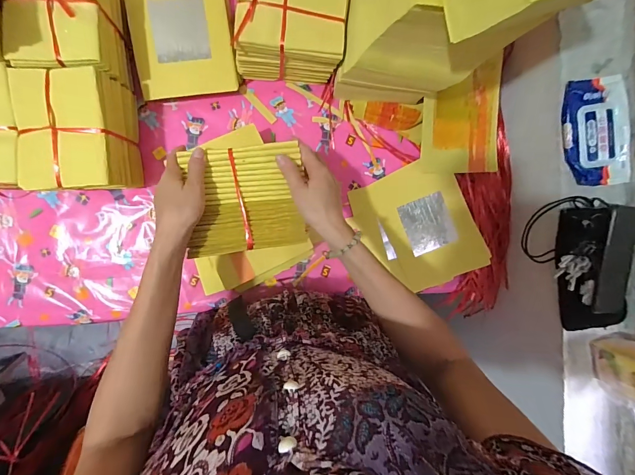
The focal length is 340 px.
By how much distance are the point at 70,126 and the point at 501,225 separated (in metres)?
0.75

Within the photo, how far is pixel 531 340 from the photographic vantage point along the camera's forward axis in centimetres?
63.9

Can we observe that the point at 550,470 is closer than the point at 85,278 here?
Yes

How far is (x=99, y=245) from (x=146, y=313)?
1.022ft

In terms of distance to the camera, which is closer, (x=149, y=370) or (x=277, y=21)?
(x=149, y=370)

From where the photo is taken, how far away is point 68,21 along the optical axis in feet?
1.40

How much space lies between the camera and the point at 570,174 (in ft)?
1.87

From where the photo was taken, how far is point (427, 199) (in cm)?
66.3

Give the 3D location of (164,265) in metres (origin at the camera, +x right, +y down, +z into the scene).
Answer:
(-0.173, 0.031, 0.366)

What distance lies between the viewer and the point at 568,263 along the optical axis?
552mm

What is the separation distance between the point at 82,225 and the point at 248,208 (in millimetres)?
350

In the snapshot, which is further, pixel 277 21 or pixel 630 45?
pixel 630 45

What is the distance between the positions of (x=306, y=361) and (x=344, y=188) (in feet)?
1.33

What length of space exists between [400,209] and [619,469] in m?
0.55

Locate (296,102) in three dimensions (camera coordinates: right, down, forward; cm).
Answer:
(-4.1, -25.5, 62.3)

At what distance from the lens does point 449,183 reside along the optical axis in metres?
0.66

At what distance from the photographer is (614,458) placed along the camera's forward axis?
1.944ft

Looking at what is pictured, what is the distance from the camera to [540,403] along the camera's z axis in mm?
638

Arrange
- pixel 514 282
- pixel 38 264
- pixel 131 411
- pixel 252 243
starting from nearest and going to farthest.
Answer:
pixel 131 411 < pixel 252 243 < pixel 38 264 < pixel 514 282

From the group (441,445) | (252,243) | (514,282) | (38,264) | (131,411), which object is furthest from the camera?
(514,282)

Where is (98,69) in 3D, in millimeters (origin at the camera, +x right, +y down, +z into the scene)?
(-306, -235, 442)

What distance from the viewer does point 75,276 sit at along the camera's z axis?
57.5 cm

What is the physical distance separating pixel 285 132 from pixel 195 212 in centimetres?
30.0
